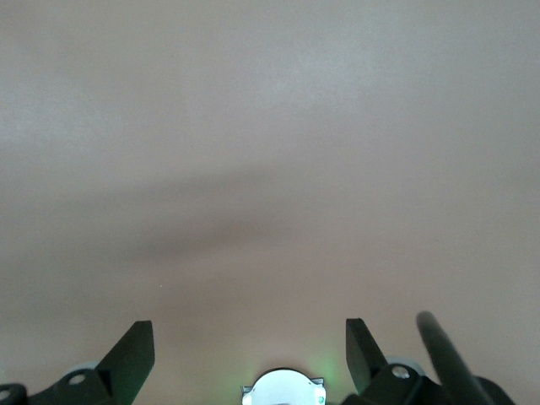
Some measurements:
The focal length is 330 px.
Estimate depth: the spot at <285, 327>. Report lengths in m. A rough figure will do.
approx. 0.70 meters
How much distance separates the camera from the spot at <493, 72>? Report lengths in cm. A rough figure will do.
approx. 56 centimeters
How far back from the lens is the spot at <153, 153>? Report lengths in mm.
approx. 606 millimeters
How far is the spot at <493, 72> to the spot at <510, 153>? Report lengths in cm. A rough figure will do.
approx. 15 centimeters
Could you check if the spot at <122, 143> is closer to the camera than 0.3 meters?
no
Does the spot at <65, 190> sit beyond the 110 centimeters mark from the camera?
no
